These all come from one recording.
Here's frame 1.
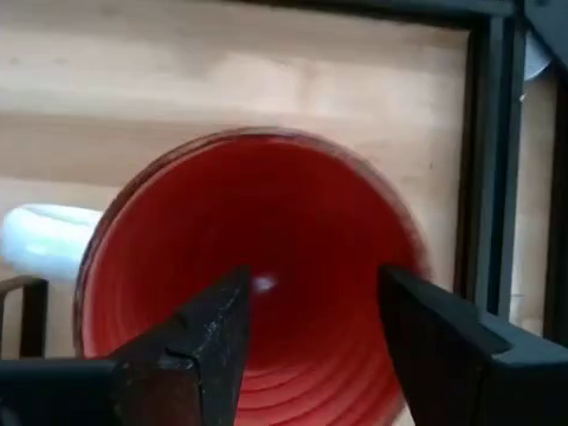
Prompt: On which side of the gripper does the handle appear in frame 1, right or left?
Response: left

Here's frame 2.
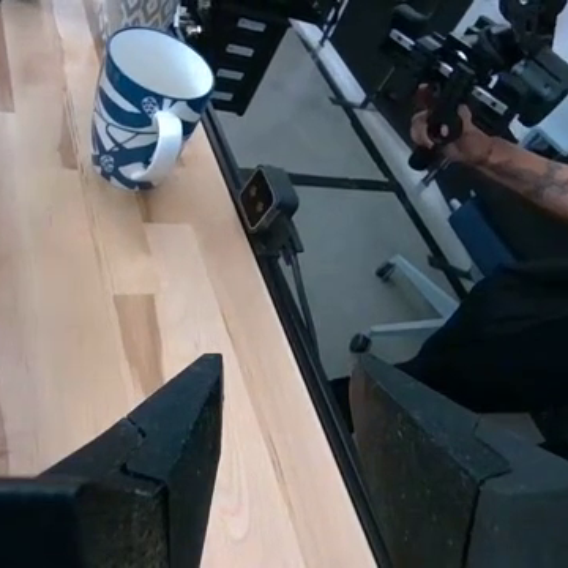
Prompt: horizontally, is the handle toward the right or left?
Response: left

